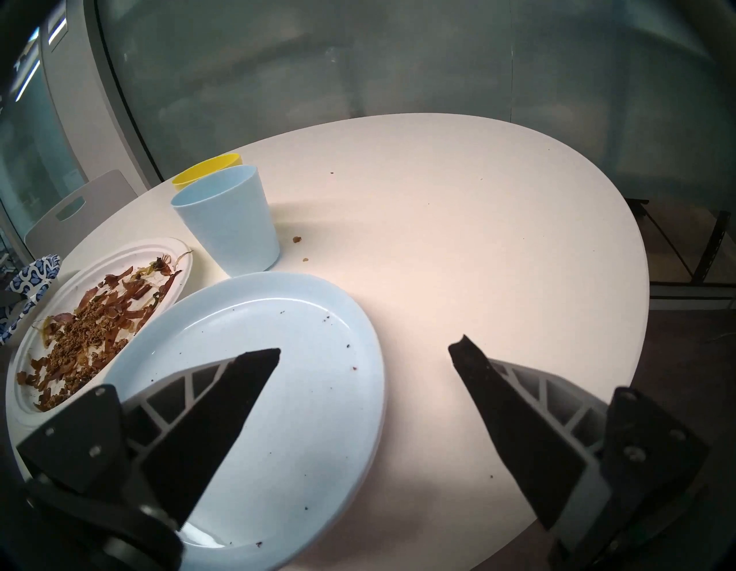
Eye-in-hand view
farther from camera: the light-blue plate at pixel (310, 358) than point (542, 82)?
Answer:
no
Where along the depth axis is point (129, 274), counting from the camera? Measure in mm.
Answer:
It's 311 mm away.
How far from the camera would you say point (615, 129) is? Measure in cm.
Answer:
Estimated at 60.6 cm.
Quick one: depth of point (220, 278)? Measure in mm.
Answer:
I'd estimate 263 mm.
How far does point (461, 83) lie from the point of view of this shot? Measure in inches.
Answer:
About 26.0 in.
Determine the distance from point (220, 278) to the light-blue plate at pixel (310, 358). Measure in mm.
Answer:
My estimate is 149 mm.
